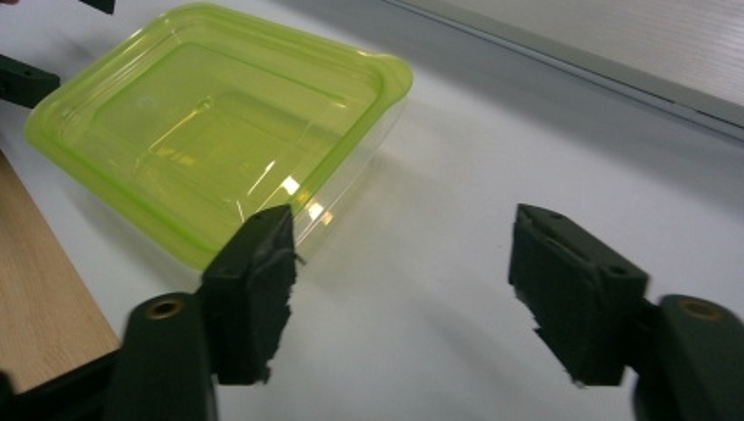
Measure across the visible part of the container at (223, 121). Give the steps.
Actual size: about 12.3 cm
Opposite edges: (135, 225), (289, 29)
Apparent size = sqrt((289 - 135)^2 + (225 - 29)^2) = 249 px
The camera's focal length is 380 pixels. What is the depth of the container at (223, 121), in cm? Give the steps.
Depth = focal length * actual size / apparent size = 380 * 12.3 / 249 = 18.8 cm
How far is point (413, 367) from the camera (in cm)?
14.3
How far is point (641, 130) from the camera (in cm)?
18.1
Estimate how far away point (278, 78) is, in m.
0.212
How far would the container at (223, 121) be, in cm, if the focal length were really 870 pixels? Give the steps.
Depth = focal length * actual size / apparent size = 870 * 12.3 / 249 = 43.0 cm
